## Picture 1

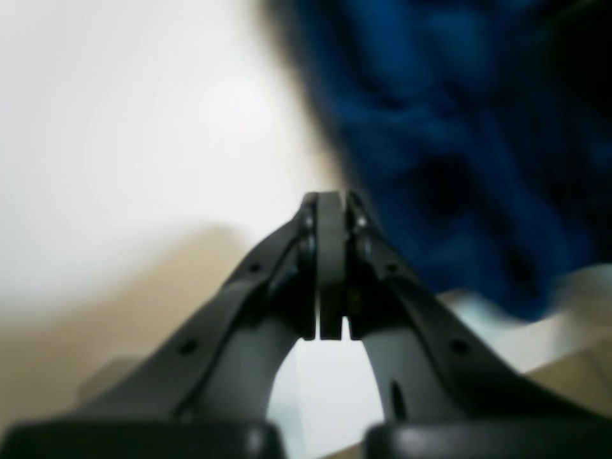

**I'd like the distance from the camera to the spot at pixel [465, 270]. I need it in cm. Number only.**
18.2

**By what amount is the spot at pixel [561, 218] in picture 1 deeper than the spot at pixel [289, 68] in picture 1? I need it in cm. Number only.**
3.2

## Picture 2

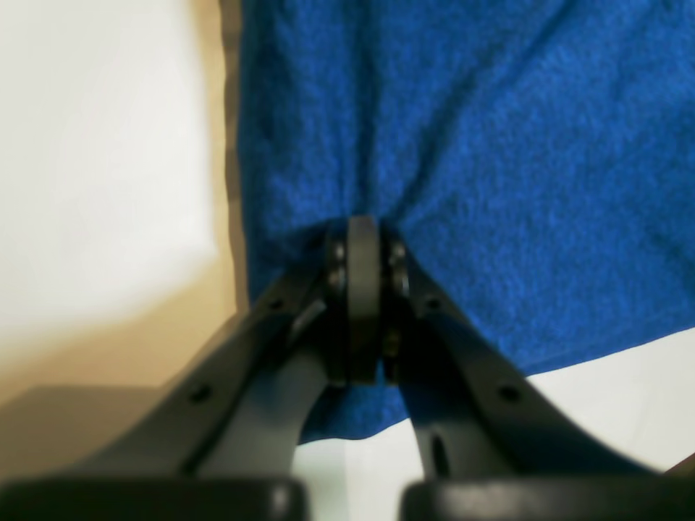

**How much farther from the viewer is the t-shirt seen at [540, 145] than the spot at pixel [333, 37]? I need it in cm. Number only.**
2.5

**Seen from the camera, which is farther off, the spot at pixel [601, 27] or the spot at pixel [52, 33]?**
spot at pixel [601, 27]

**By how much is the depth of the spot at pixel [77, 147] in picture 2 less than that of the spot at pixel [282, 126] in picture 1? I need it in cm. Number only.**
5.4

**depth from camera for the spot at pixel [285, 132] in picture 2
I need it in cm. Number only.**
11.3

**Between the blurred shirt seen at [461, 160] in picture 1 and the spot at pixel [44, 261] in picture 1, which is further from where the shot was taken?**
blurred shirt seen at [461, 160] in picture 1

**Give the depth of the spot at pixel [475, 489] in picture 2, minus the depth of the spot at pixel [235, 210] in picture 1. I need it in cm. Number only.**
-12.2

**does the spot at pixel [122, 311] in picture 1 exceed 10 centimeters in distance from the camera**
Yes.

